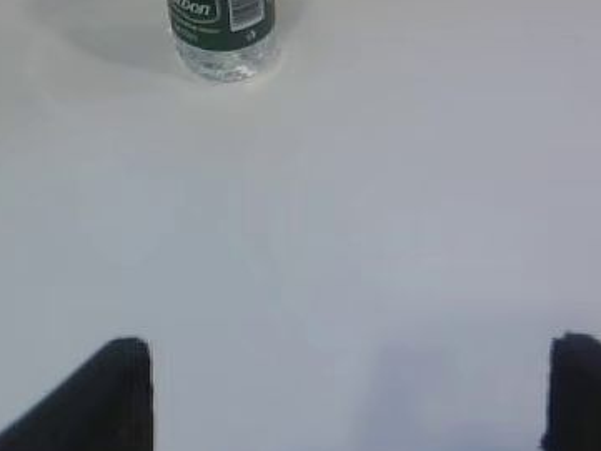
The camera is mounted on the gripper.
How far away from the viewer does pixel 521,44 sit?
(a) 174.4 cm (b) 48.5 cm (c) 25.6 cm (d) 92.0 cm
(b)
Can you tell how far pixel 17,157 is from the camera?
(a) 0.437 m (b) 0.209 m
(a)
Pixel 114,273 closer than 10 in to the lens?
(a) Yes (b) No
(b)
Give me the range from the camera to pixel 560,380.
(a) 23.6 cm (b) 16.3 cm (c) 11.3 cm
(c)
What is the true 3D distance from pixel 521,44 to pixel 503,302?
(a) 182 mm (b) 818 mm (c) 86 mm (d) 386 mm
(a)
